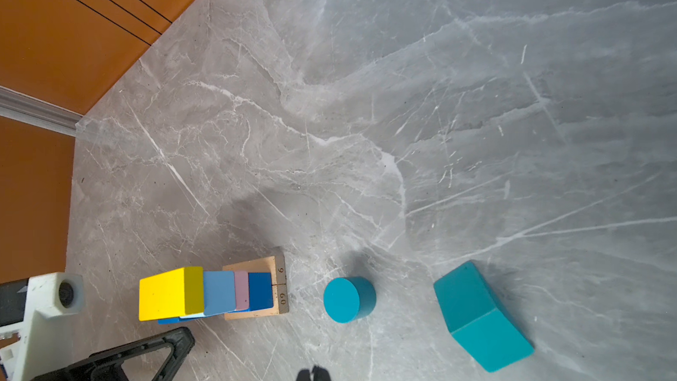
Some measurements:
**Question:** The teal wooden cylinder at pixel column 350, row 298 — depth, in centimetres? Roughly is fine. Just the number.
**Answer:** 21

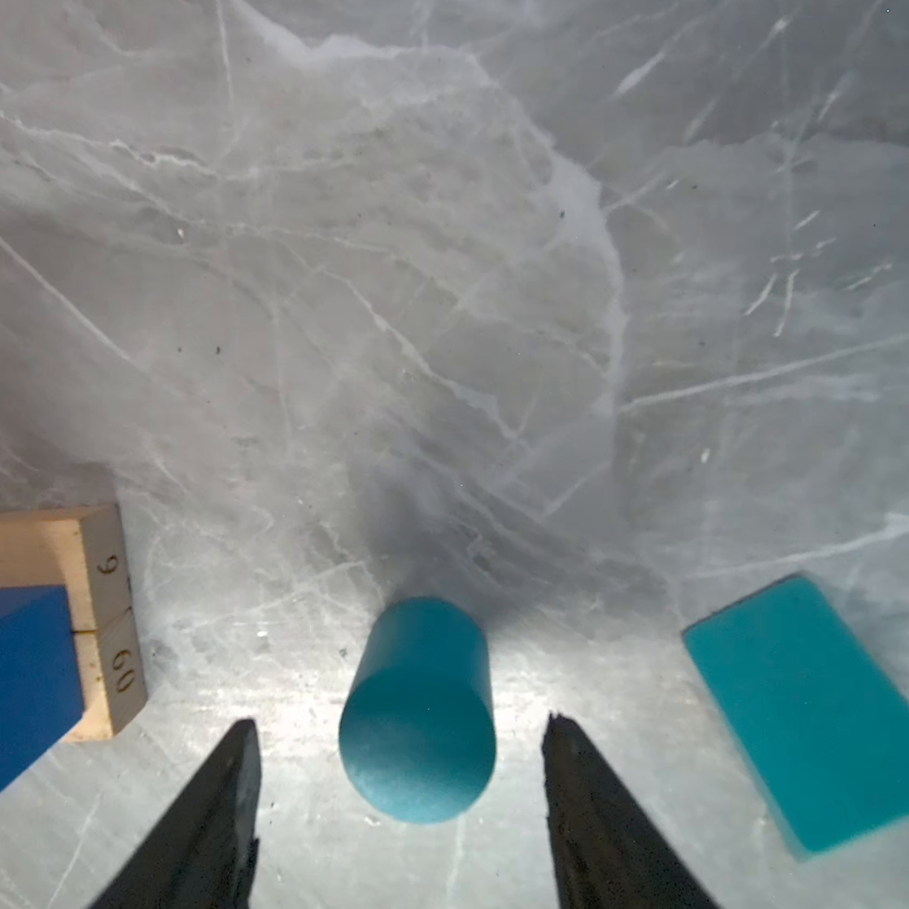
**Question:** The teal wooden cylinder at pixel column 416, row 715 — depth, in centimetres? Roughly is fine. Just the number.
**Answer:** 10

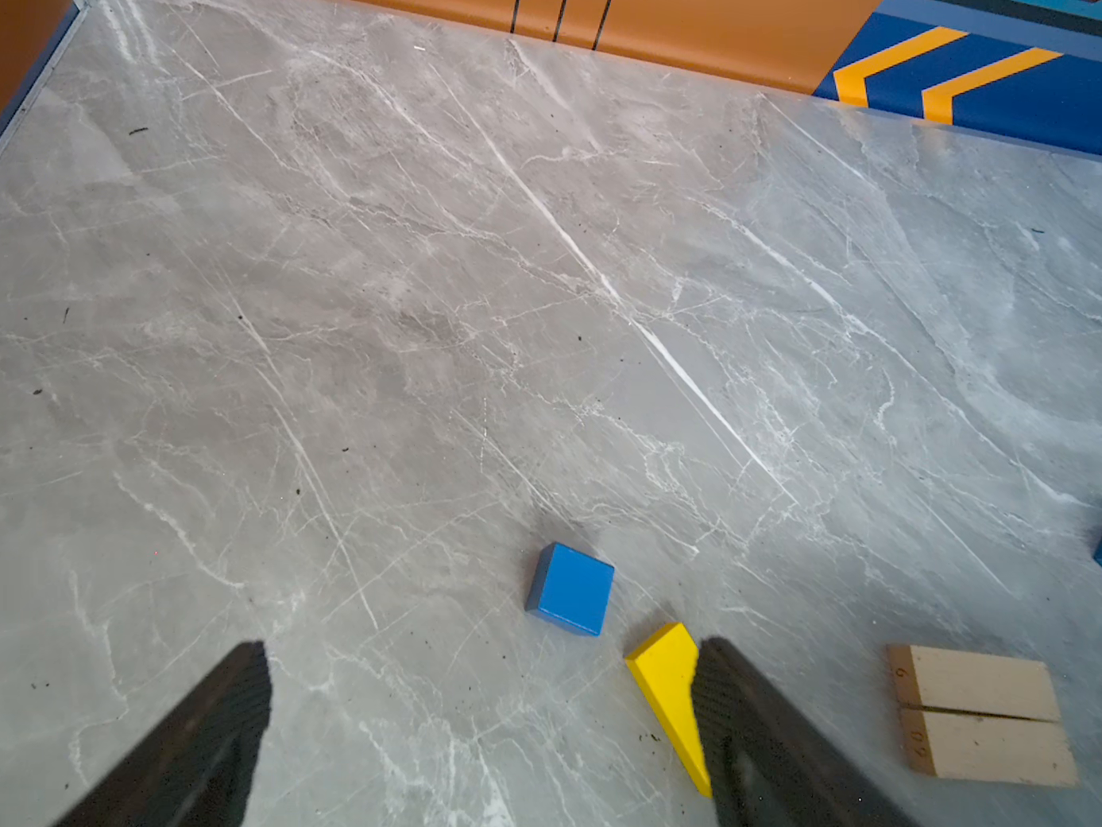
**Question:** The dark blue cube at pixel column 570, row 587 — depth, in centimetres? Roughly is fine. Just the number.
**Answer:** 24

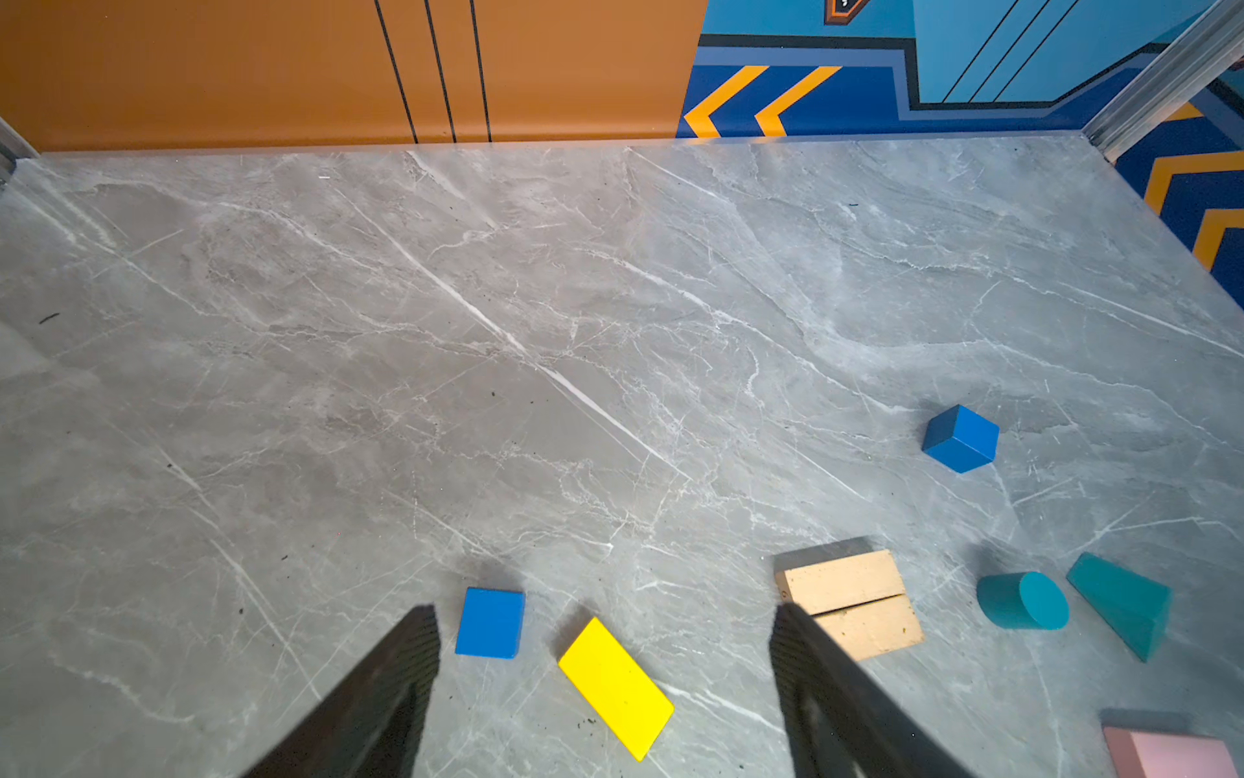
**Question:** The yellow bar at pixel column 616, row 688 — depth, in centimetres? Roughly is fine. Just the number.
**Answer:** 23

